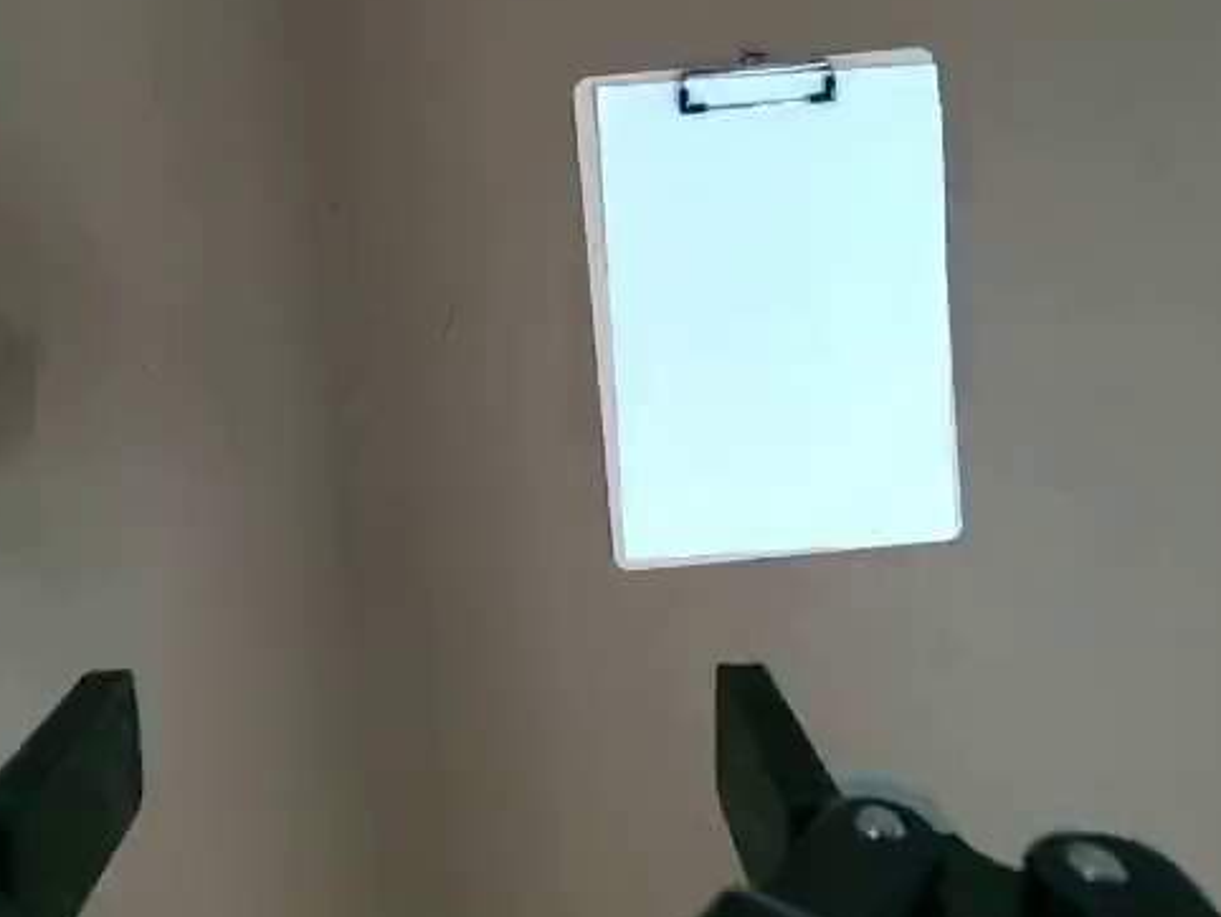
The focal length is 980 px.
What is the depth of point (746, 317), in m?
0.616
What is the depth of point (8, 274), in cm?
61.4
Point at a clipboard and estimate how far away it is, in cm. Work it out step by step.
Position in the image: (766, 196)
Opposite edges: (753, 55), (795, 553)
Apparent span = sqrt((795 - 753)^2 + (553 - 55)^2) = 500 px
Real span ≈ 31.4 cm
Distance from the camera = focal length * real span / apparent span = 980 * 31.4 / 500 = 61.5 cm
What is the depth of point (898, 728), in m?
0.631
